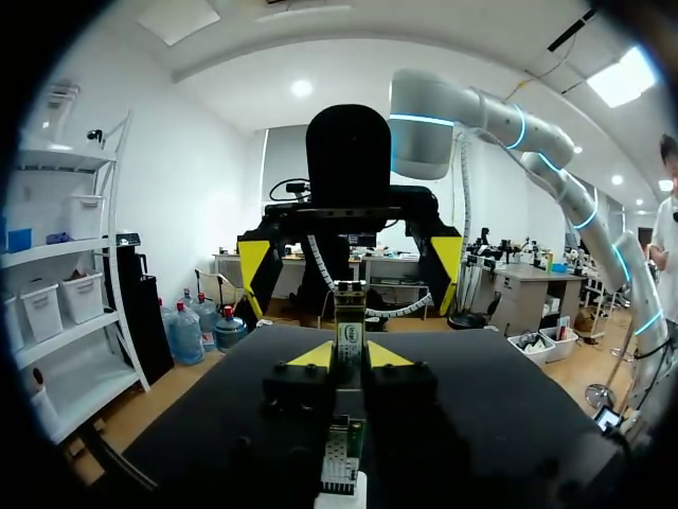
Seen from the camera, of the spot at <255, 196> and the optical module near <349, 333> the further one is the spot at <255, 196>.
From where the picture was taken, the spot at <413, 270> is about 2.7 metres away.
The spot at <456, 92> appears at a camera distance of 0.2 metres.
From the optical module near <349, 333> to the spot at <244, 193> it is 3.4 metres.
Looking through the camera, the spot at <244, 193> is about 2.9 metres away.
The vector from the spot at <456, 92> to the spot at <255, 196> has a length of 3.2 metres.
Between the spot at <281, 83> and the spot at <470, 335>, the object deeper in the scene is the spot at <281, 83>.
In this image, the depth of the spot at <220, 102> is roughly 1.8 metres.
